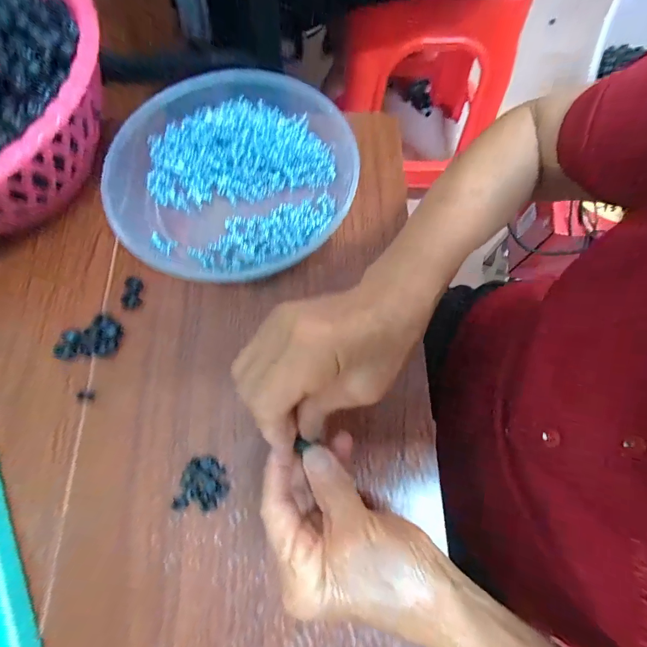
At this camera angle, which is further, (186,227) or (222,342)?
(186,227)

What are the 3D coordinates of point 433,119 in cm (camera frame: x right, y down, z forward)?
(35.1, -65.0, 109.7)

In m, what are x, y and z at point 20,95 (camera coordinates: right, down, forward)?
(-0.234, -0.176, 0.266)

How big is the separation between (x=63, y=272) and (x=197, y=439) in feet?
0.73

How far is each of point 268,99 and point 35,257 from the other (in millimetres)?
280

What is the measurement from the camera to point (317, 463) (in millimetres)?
206

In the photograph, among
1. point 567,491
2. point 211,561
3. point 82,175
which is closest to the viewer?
point 567,491

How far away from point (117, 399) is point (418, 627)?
0.26 metres

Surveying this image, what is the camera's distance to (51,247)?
1.124 feet

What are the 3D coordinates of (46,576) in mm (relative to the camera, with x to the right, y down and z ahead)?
(-204, 187, 254)

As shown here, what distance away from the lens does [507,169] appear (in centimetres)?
24.1

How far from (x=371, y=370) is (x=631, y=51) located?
1593 millimetres

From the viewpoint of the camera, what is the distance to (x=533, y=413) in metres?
0.24

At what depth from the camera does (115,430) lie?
27.9 cm

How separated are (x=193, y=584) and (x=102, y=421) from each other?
14.5 cm

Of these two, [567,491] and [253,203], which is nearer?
[567,491]

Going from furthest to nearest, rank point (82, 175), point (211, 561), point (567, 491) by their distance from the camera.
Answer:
point (82, 175)
point (211, 561)
point (567, 491)

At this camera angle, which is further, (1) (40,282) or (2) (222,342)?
(1) (40,282)

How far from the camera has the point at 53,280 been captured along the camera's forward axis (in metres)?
0.34

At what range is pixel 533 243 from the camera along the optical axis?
0.56m

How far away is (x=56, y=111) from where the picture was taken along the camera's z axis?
0.852ft

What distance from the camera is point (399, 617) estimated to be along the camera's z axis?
0.16 meters

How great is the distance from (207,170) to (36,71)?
0.14 m
